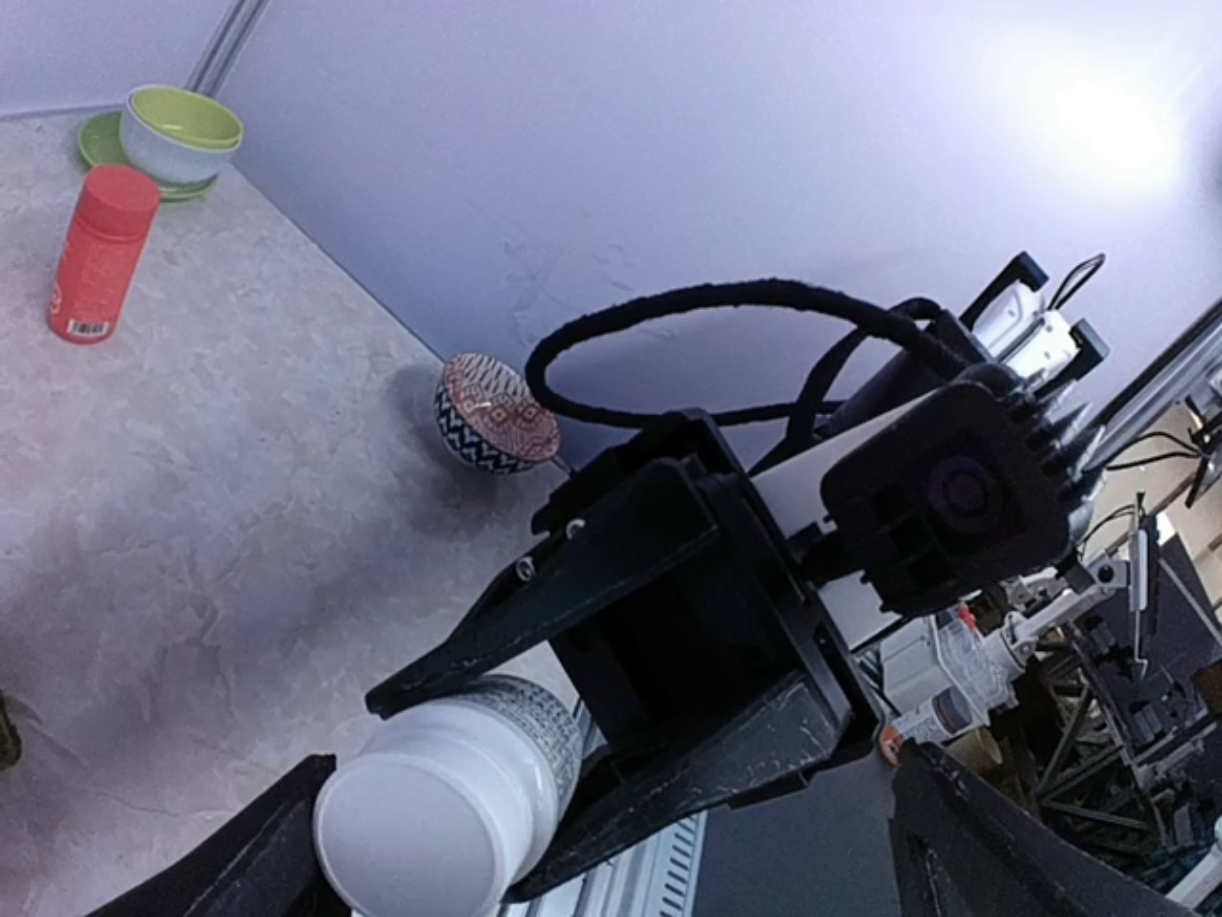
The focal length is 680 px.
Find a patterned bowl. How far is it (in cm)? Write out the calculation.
Pixel: (489, 419)
Endpoints: (445, 365), (530, 466)
Apparent size = sqrt((530 - 445)^2 + (466 - 365)^2) = 132 px
Physical size ≈ 10.7 cm
Depth = focal length * physical size / apparent size = 680 * 10.7 / 132 = 55.1 cm
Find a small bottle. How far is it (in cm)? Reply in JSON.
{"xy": [117, 209], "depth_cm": 28.8}
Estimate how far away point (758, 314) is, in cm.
64.0
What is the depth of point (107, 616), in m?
0.261
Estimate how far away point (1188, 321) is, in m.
0.536
